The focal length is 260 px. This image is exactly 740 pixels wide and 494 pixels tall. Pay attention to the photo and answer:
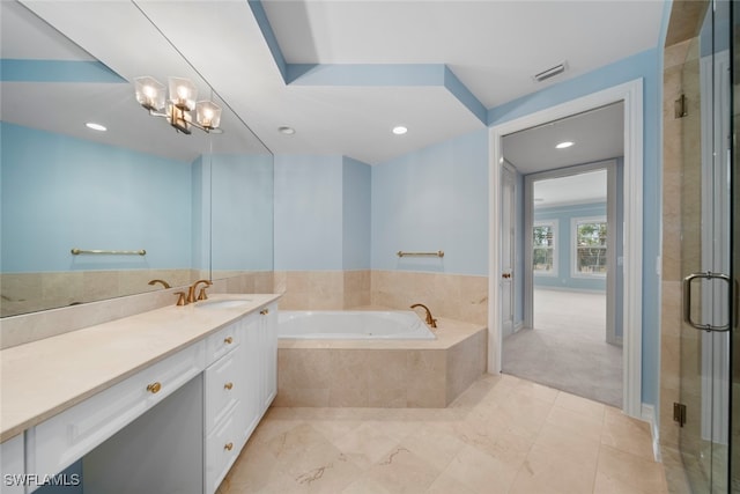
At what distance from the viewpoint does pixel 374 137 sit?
259 centimetres

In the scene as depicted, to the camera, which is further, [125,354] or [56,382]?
[125,354]

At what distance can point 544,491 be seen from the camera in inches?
49.3

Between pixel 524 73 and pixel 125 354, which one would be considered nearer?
pixel 125 354

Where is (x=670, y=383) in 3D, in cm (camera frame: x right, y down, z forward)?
(161, 73, 140)

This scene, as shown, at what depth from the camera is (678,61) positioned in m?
1.40

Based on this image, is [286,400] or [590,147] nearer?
[286,400]

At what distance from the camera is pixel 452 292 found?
2.64 meters

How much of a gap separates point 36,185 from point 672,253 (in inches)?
118

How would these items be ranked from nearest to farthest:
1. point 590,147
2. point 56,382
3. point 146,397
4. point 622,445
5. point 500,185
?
1. point 56,382
2. point 146,397
3. point 622,445
4. point 500,185
5. point 590,147

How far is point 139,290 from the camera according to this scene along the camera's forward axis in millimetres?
1452

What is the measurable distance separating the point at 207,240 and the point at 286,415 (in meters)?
1.46

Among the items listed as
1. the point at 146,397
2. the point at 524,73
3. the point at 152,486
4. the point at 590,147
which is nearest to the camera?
the point at 146,397

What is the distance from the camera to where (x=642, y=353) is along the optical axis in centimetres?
170

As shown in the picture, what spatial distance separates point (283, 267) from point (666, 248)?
306cm

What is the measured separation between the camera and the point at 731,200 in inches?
37.6

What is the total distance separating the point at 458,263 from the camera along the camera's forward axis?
260cm

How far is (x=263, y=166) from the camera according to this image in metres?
2.87

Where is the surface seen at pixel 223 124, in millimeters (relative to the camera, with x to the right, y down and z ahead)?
(-1234, -1034, 2207)

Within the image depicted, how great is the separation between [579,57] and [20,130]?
2.94m

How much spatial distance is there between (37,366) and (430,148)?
297cm

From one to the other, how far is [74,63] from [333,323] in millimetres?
2562

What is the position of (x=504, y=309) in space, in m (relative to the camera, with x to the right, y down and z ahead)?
(1.74, 0.81, 3.38)
